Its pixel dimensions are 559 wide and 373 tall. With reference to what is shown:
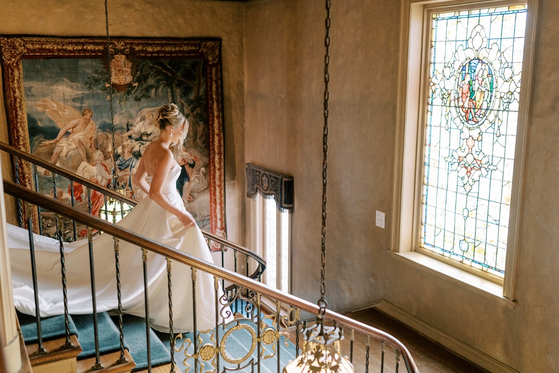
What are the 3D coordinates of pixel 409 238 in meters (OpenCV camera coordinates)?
(1.41, 0.57, 5.82)

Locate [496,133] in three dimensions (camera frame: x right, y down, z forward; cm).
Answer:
(192, -47, 477)

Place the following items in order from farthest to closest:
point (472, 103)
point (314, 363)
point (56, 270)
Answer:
point (472, 103) > point (56, 270) > point (314, 363)

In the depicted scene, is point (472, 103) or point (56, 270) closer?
point (56, 270)

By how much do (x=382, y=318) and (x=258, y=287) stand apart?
111 inches

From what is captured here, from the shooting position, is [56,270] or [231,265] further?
[231,265]

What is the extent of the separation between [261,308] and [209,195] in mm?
2104

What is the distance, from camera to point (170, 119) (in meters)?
4.64

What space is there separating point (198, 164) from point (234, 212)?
3.57ft

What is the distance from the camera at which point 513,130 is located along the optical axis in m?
4.59

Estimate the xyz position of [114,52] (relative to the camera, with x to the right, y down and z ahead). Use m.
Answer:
(-2.39, -1.93, 7.80)

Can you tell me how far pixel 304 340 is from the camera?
209 cm

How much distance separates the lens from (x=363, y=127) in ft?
20.4

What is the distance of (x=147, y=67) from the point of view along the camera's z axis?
8055mm

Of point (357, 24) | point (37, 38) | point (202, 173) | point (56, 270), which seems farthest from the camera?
point (202, 173)

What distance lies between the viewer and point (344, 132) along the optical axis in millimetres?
6543

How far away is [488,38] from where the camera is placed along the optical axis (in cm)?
477

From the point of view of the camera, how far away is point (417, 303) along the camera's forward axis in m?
5.58

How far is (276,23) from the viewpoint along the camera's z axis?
25.8 feet

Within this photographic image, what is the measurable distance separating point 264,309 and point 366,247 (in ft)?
10.4

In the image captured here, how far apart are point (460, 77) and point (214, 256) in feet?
17.9

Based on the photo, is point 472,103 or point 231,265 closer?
point 472,103

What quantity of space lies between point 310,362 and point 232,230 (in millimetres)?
7118
